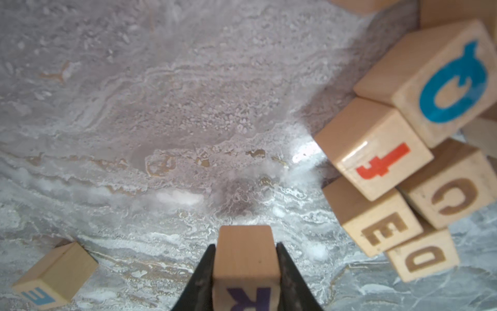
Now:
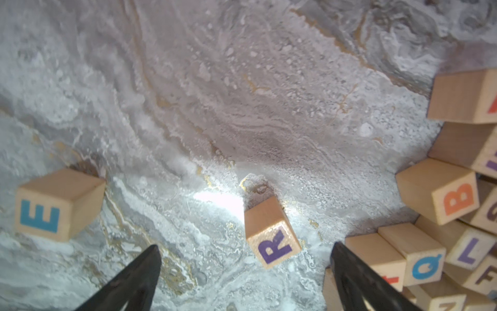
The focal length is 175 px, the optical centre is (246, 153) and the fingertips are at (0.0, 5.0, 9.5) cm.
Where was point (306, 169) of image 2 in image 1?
[186, 104]
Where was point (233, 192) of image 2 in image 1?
[152, 185]
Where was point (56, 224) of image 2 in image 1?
[48, 296]
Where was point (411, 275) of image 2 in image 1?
[427, 121]
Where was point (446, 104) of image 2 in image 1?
out of view
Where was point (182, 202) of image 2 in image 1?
[130, 222]
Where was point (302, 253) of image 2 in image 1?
[276, 192]
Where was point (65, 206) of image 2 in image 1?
[39, 283]
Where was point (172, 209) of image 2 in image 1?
[130, 231]
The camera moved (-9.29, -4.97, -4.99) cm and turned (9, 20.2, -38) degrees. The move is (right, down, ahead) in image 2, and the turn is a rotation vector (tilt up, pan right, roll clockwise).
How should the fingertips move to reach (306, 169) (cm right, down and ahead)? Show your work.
Match in image 1: (186, 104)
Lens distortion: small
Without the rotation = (186, 104) rotated by (-9, -20.2, 38) degrees = (158, 75)
Disparity in x = 158 - 306 = -148 px
Pixels from centre = 158 - 246 = -88 px
Depth = (focal length * move right - pixels from centre * move ahead) / disparity = (175 * (-9.29) - (-88) * (-4.99)) / (-148) = (-1625.75 - 439.12) / (-148) = -2064.87 / (-148) = 14.0 cm
Right of the camera = (x - centre x) * depth / focal length = (306 - 246) * 14.0 / 175 = 4.8 cm
Down from the camera = (y - centre y) * depth / focal length = (169 - 153) * 14.0 / 175 = 1.3 cm
From the fingertips = (right, down, depth) - fingertips = (4.8, 1.3, 14.0) - (0.0, 5.0, 9.5) = (4.8, -3.7, 4.5) cm
Would the fingertips close on that exact spot? no
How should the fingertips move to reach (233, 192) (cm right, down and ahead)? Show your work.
Match in image 1: (152, 185)
Lens distortion: small
Without the rotation = (152, 185) rotated by (-9, -20.2, 38) degrees = (41, 114)
Disparity in x = 41 - 233 = -192 px
Pixels from centre = 41 - 246 = -205 px
Depth = (focal length * move right - pixels from centre * move ahead) / disparity = (175 * (-9.29) - (-205) * (-4.99)) / (-192) = (-1625.75 - 1022.95) / (-192) = -2648.7 / (-192) = 13.8 cm
Right of the camera ~ -1.0 cm
Down from the camera ~ 2.9 cm
From the fingertips = (right, down, depth) - fingertips = (-1.0, 2.9, 13.8) - (0.0, 5.0, 9.5) = (-1.0, -2.1, 4.3) cm
Would the fingertips close on that exact spot? no
